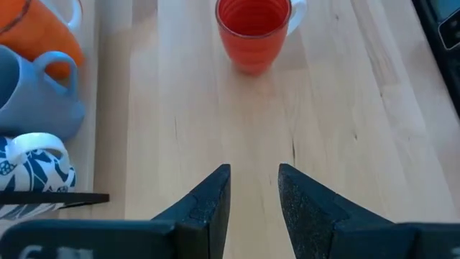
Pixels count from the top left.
To aim the TCP right at the red mug located at x=256, y=21, is that up or down in the image? Use a full sentence.
Answer: In the wrist camera image, pointing straight at the red mug located at x=256, y=21 requires the gripper to move up.
How far does the hand have to reach forward to get level with the blue mug located at x=42, y=108? A rough figure will do. Use a full sentence.
Answer: Ignoring sideways offset, the blue mug located at x=42, y=108 is ahead of the fingertips along the approach axis by 14 centimetres.
What is the lateral distance, with direction, from the gripper tips to the red mug located at x=256, y=21? A rough figure will do. Use a full sentence.
Answer: For the fingers to line up with the red mug located at x=256, y=21, the hand should shift 2 centimetres right.
Should the TCP slide left or right to align with the handle located at x=27, y=142? Use a full sentence.
Answer: Horizontally, the handle located at x=27, y=142 is offset from the gripper to the left.
From the wrist camera view, is the blue mug located at x=42, y=108 on the gripper's left side?
Answer: Yes.
What forward advance puts the fingertips level with the red mug located at x=256, y=21? A rough figure will do. Use a full sentence.
Answer: The remaining forward travel before the fingers are even with the red mug located at x=256, y=21 is 24 centimetres.
What's the approach distance from the fingertips to the handle located at x=27, y=142? A rough figure will do. Use a full sentence.
Answer: The approach-axis offset between the TCP and the handle located at x=27, y=142 is 9 centimetres.
